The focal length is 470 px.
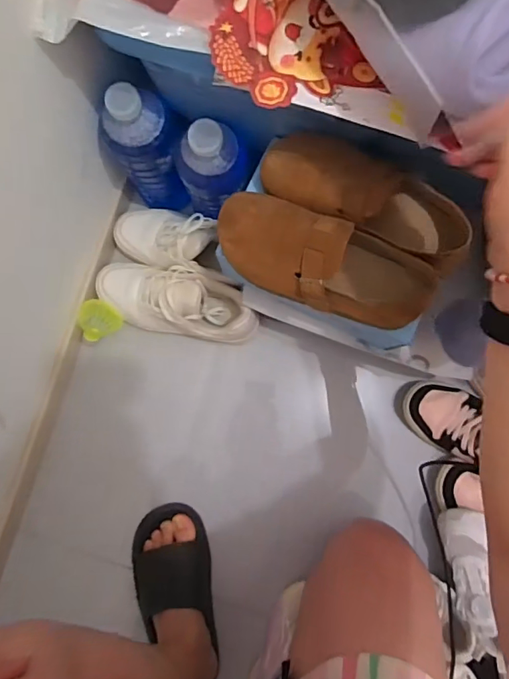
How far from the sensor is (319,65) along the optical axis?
0.440 meters

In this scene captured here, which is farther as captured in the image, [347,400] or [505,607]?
[347,400]

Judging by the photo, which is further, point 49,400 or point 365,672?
point 49,400

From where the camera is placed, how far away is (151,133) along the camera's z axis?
23.43 inches

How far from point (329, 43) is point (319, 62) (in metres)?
0.021

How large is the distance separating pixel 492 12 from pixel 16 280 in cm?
52.7

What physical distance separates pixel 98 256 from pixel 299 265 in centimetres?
38.6

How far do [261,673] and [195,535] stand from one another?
217 millimetres

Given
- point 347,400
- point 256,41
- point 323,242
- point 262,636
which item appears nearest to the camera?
point 256,41

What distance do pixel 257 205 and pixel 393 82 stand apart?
0.202 m

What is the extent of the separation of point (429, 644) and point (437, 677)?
0.104 ft

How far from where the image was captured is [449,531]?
70.5 centimetres

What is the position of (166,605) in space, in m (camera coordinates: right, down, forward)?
(-0.129, 0.389, 0.692)

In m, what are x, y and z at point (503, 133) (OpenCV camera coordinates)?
(0.157, -0.130, 0.299)

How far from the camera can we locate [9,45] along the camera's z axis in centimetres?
47.3

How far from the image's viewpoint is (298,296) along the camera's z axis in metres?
0.534

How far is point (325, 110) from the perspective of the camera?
0.438m

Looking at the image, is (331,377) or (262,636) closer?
(262,636)

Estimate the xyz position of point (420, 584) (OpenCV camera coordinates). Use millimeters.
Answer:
(209, 310, 597)

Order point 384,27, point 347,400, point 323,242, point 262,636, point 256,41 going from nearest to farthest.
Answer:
point 384,27 < point 256,41 < point 323,242 < point 262,636 < point 347,400

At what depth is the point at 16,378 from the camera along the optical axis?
617 millimetres

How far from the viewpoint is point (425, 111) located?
0.364 m

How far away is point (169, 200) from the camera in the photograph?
79.8cm
